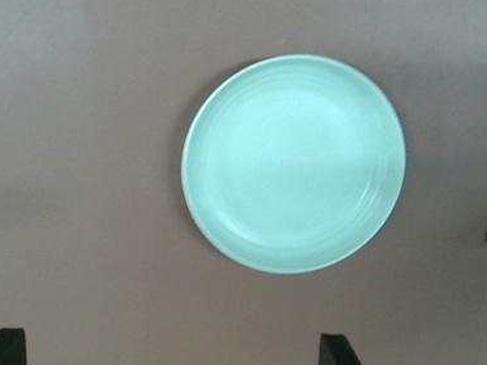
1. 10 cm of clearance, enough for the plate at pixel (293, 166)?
no
